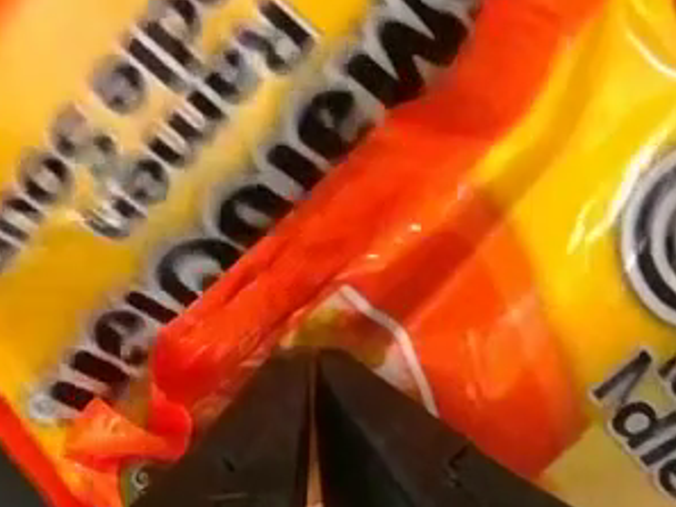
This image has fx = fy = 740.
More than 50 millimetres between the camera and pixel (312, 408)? Yes.
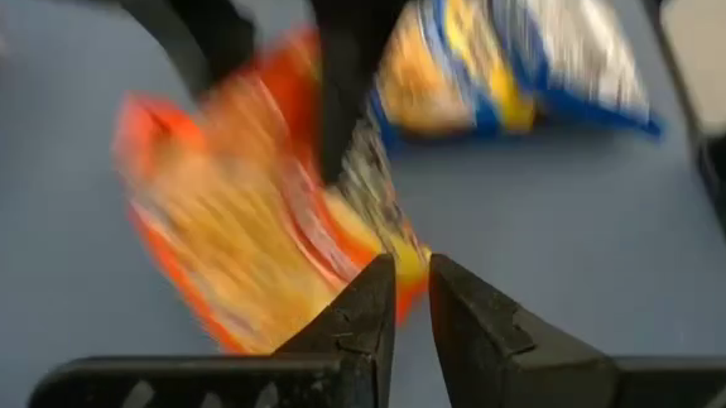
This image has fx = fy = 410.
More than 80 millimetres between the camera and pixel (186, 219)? Yes.
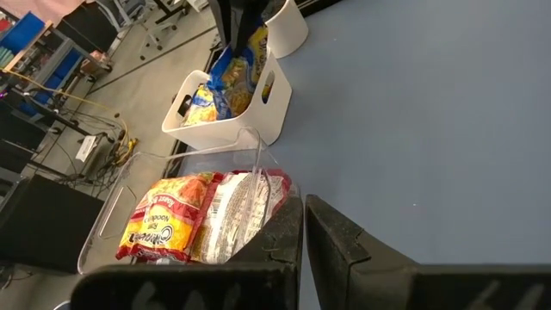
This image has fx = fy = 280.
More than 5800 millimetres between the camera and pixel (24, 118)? No.
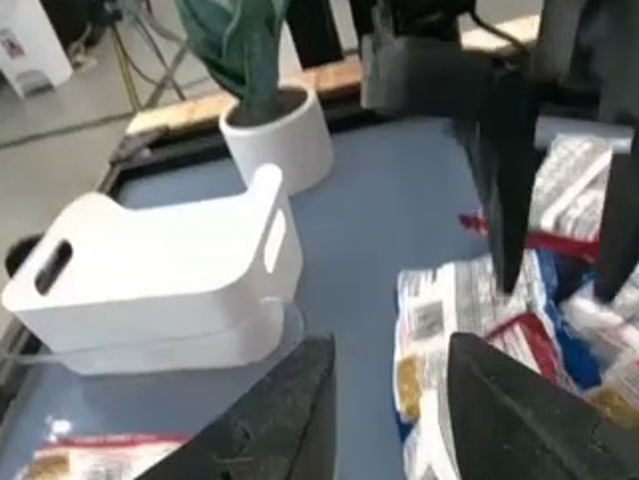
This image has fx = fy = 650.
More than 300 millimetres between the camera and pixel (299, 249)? Yes.
